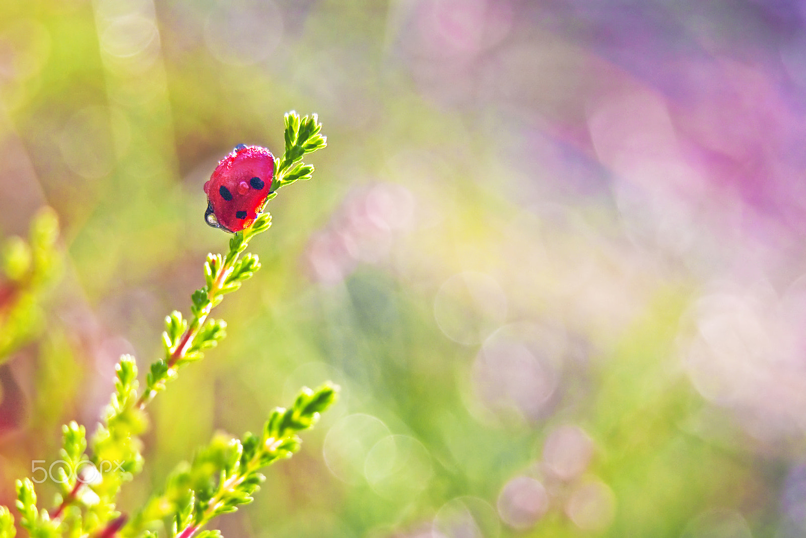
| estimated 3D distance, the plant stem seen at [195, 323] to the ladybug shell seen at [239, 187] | 16 mm |
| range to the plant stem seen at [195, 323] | 42 mm |
